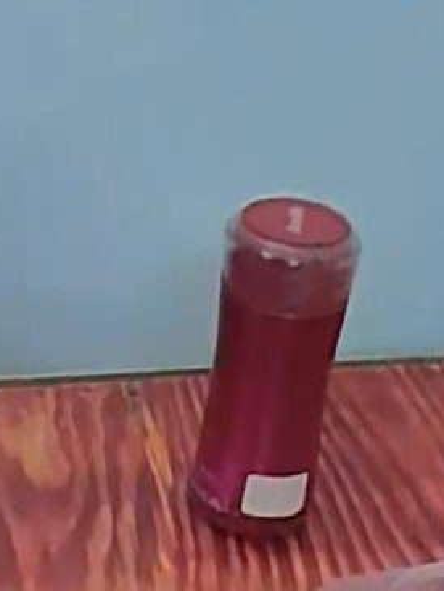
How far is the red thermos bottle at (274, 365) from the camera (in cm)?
60.4
